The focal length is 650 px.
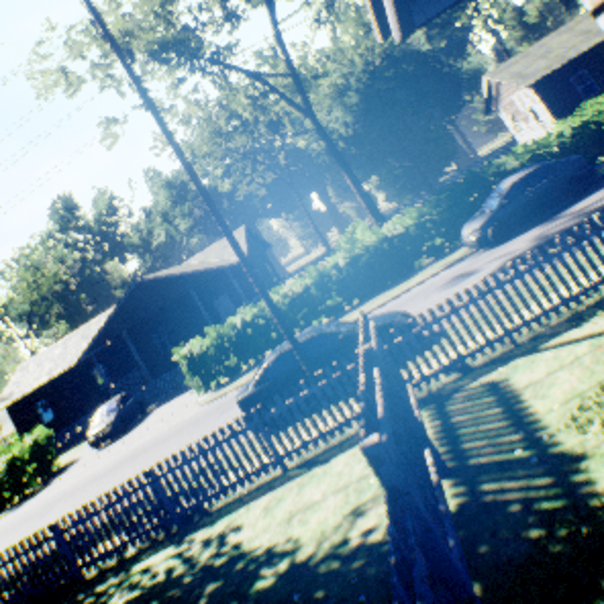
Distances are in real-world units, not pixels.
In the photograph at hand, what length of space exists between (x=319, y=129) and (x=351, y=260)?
6.92 meters

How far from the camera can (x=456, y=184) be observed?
2852 centimetres

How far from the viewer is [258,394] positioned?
16.9m

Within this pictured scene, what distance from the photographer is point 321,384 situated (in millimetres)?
13680

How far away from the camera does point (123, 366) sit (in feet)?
148

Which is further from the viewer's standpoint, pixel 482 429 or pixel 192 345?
pixel 192 345

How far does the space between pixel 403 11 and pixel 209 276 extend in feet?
117

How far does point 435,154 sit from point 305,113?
38784 millimetres

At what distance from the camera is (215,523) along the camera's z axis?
43.7 ft

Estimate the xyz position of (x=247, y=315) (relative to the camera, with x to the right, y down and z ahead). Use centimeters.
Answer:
(-257, 44, 3026)

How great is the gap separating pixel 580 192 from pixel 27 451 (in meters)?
28.5

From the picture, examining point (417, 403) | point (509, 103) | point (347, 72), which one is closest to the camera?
point (417, 403)

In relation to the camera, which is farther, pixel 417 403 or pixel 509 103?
pixel 509 103

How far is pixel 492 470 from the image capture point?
926cm

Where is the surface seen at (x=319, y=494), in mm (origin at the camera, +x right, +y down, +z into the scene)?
(178, 3011, 11744)

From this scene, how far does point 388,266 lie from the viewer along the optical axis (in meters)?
29.4

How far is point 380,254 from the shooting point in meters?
29.2

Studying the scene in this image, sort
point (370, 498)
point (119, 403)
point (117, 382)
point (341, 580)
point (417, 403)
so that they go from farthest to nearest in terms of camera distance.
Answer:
point (117, 382) → point (119, 403) → point (417, 403) → point (370, 498) → point (341, 580)

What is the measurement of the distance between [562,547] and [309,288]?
75.0 ft

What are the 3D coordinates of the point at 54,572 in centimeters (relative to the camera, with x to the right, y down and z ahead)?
(-539, 563, 1481)

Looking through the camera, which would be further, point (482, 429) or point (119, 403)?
point (119, 403)

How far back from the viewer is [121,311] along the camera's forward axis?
39.5 m

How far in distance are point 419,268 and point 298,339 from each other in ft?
42.8
